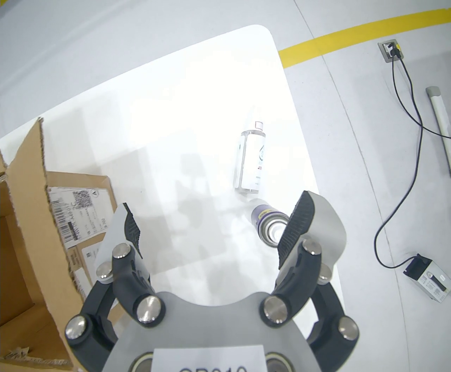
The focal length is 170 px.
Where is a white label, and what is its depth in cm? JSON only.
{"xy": [237, 358], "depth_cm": 4.9}
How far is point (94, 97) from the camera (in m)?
0.317
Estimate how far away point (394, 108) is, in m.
0.773
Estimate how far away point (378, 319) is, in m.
0.794
